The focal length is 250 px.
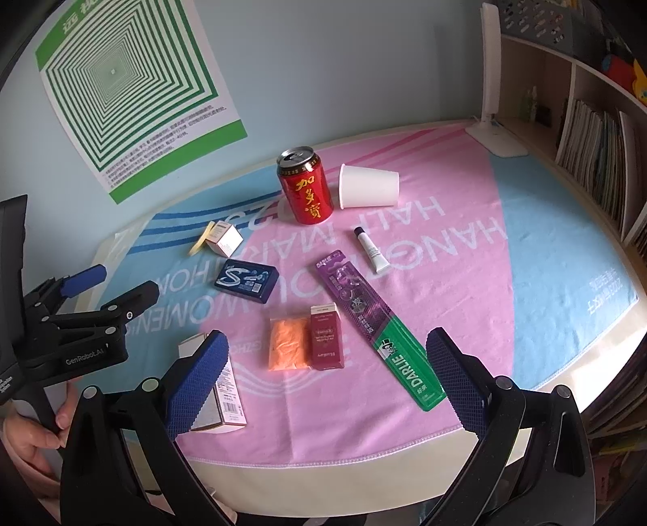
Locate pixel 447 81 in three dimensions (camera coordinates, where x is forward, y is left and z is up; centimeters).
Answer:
(45.7, -31.1, 47.1)

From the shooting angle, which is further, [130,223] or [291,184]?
[130,223]

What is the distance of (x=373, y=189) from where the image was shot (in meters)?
0.346

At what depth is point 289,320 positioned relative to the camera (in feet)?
0.939

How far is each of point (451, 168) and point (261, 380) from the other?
474 millimetres

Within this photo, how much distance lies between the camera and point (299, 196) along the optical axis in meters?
0.339

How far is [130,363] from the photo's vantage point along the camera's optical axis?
12.18 inches

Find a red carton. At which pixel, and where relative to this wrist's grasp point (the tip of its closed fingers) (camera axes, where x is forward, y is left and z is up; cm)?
(326, 338), offset (12.0, 0.1, -4.0)

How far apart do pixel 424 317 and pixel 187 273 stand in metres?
0.390

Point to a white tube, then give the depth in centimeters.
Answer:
[372, 249], 32.5 centimeters

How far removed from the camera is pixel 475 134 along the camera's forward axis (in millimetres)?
462

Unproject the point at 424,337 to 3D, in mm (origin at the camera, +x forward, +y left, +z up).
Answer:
(251, -108, -81)

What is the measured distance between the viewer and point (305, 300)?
0.315 m

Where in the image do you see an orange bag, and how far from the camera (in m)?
(288,343), 0.265 m

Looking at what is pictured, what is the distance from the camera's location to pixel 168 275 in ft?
1.347

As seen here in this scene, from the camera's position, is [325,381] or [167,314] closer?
[325,381]

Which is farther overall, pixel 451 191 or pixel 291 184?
pixel 451 191

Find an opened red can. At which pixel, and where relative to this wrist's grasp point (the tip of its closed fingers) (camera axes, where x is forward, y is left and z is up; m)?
(305, 186), offset (0.196, 0.030, 0.141)

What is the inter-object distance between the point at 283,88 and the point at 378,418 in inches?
24.42

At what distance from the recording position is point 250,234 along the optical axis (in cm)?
41.6

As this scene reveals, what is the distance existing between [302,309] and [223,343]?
0.202m

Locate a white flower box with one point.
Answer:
[218, 388]

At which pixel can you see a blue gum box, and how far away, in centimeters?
(248, 281), 32.9 centimeters
